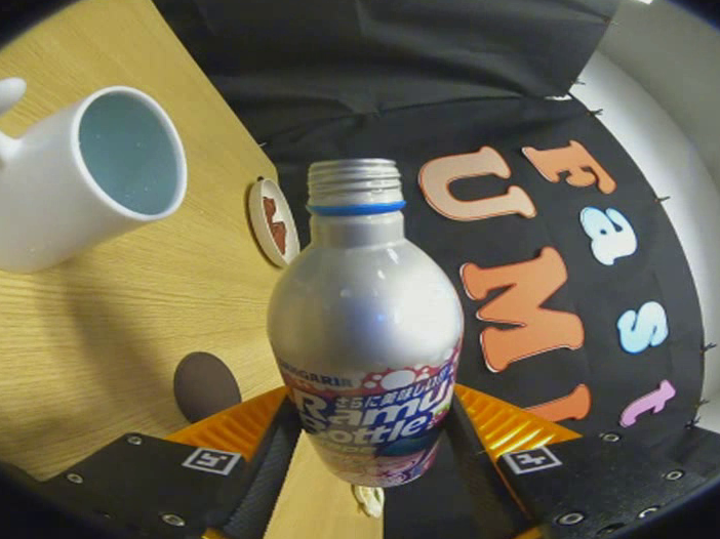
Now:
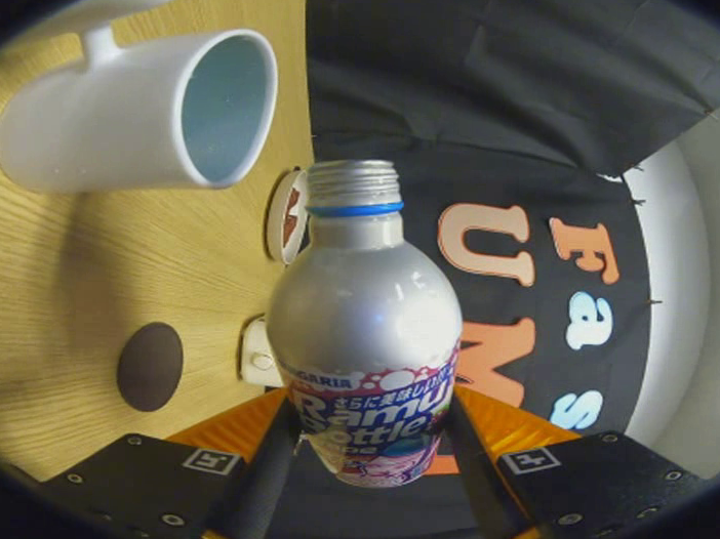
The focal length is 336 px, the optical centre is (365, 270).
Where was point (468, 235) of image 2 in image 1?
[452, 186]
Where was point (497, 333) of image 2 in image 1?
[525, 270]
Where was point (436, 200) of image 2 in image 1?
[408, 163]
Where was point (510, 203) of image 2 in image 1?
[478, 146]
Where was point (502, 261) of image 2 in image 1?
[496, 201]
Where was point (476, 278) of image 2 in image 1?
[480, 223]
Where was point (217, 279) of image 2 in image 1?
[231, 302]
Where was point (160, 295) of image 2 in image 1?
[184, 328]
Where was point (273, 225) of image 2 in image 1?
[262, 237]
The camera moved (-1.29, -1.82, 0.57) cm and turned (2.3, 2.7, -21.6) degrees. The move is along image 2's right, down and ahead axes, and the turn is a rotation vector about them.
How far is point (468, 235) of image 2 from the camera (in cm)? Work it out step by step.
Match in image 1: (452, 186)
Lens distortion: too large to triangulate
Depth by eye ≈ 86.4 cm
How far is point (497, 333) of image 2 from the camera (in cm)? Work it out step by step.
Match in image 1: (525, 270)
Lens distortion: too large to triangulate
Depth by eye ≈ 81.1 cm
